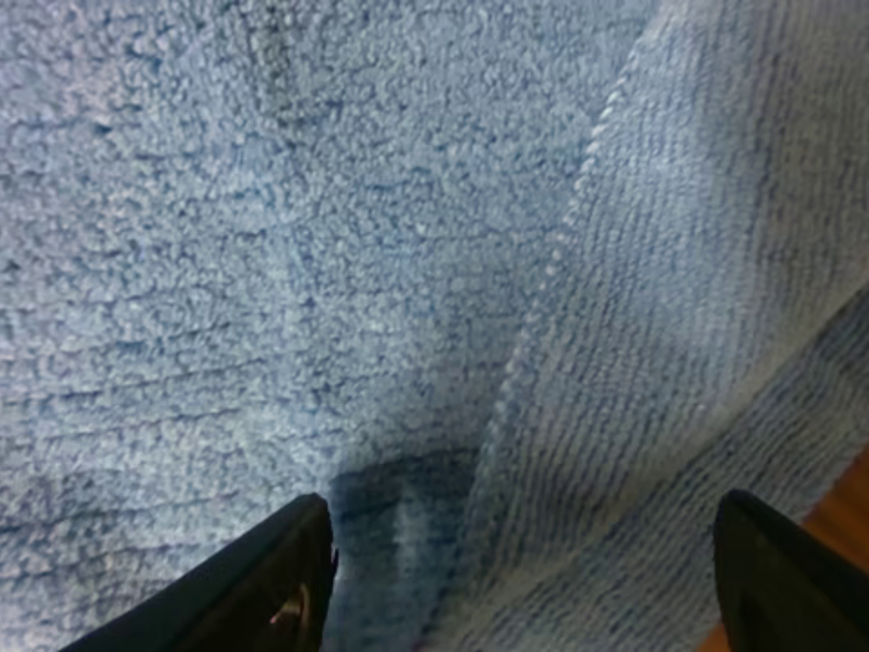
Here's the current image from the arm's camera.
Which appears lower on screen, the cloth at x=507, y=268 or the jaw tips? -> the jaw tips
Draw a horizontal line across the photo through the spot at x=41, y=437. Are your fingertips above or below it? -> below
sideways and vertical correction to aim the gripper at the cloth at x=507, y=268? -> left: 1 mm; up: 38 mm
